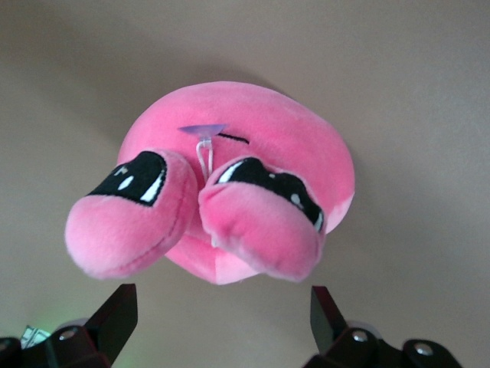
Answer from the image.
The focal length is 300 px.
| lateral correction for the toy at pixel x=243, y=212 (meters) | 0.009 to the right |
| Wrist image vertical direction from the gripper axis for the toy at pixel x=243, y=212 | up |
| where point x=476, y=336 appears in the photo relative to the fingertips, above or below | below |
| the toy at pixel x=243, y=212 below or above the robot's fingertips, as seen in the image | above |
